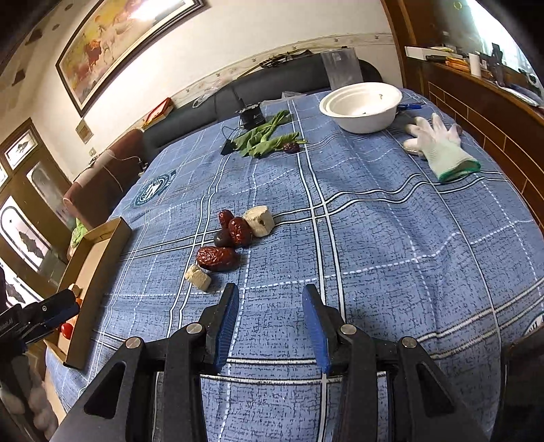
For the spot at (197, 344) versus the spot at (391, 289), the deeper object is the spot at (391, 289).
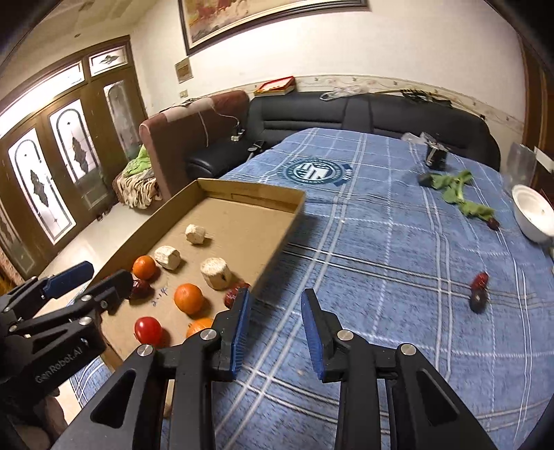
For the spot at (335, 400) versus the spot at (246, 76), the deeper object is the spot at (246, 76).
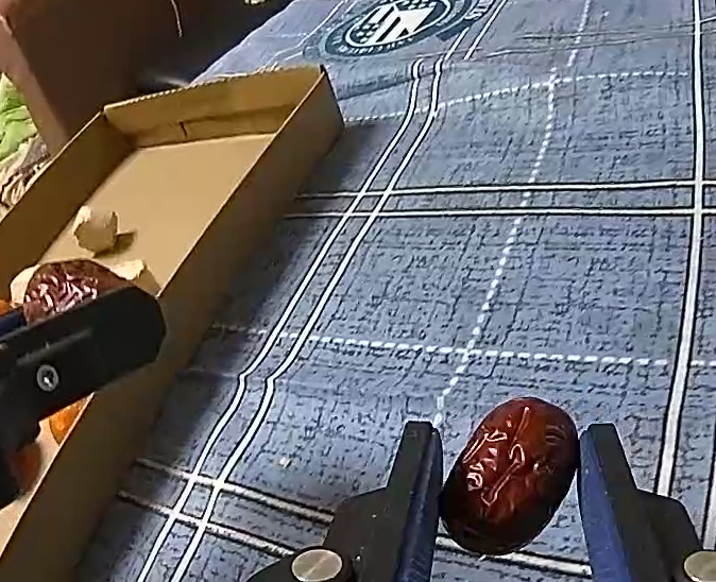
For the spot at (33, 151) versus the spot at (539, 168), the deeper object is the spot at (33, 151).
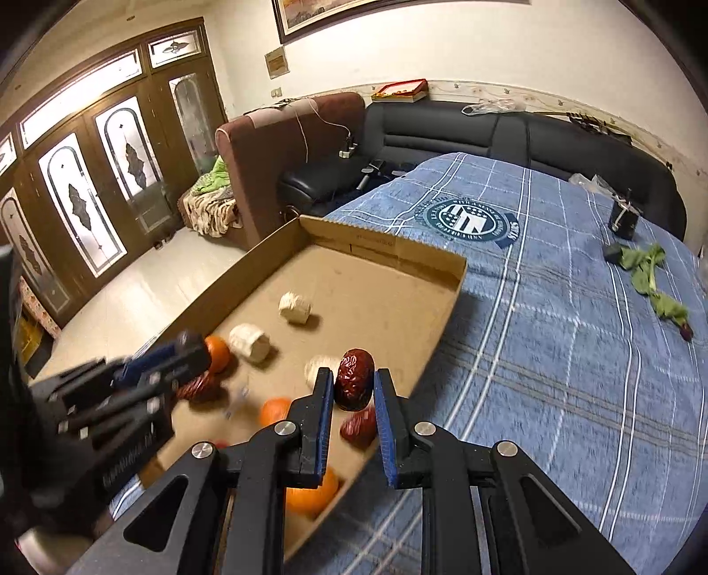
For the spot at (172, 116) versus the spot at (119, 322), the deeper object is the spot at (172, 116).
